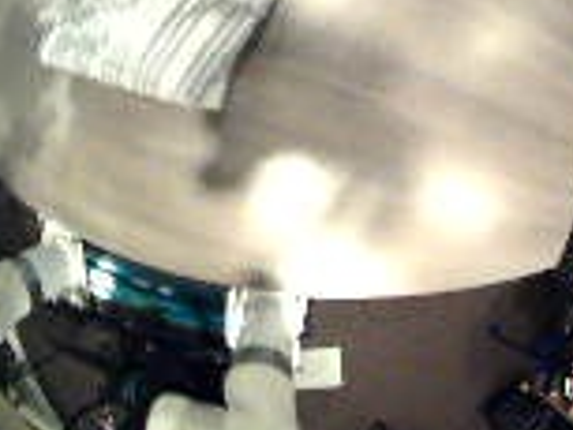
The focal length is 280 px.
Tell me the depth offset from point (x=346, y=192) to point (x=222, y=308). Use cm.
Approximately 16.6 cm
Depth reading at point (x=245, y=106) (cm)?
Approximately 38.3 cm
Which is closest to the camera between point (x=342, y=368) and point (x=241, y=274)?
Point (x=241, y=274)
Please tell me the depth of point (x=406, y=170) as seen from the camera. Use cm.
Approximately 39.3 cm
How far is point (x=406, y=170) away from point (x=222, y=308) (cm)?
Approximately 42.8 cm
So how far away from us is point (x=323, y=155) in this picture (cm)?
Approximately 39.5 cm
